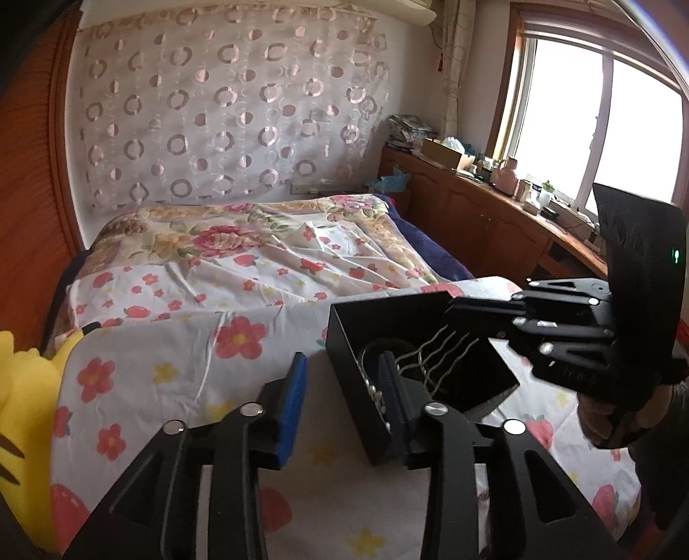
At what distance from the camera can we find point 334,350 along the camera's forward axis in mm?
225

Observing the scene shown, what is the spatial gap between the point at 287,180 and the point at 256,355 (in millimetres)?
1873

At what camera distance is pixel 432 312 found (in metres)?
0.262

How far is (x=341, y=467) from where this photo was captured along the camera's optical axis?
166 mm

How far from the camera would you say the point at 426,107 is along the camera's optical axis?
1.786m

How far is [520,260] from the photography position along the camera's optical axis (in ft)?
3.817

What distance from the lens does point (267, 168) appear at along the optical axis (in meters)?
1.709

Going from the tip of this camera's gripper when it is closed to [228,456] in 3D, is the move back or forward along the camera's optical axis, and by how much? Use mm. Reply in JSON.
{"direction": "back", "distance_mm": 74}

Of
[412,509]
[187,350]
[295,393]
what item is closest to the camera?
[295,393]

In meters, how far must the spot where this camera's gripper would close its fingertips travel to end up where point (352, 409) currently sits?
0.090

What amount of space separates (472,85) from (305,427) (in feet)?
7.660

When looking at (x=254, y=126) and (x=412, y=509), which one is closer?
(x=412, y=509)

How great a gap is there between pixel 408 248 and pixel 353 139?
1.267m

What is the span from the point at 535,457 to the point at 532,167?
2.068 m

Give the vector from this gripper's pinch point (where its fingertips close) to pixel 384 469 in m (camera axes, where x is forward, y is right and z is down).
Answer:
(0.037, 0.031, 0.099)

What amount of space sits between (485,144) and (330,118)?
1162 mm

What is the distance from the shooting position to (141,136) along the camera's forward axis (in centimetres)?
110.7

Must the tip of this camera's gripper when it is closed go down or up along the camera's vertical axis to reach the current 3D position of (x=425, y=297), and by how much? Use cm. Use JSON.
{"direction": "up", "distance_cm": 3.1}

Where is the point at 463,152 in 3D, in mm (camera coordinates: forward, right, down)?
(1425, 780, -914)

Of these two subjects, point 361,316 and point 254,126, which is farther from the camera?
point 254,126

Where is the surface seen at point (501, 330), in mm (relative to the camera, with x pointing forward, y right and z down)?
(135, 93, 22)

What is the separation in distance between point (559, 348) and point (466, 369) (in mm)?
132

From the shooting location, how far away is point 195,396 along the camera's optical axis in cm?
18.8

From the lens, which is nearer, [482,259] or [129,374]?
[129,374]

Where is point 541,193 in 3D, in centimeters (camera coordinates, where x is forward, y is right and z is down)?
(119.0, 119.7, -60.2)

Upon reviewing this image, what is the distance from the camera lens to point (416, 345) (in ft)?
0.906

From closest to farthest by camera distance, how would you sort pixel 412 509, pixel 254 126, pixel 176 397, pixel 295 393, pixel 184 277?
pixel 295 393, pixel 412 509, pixel 176 397, pixel 184 277, pixel 254 126
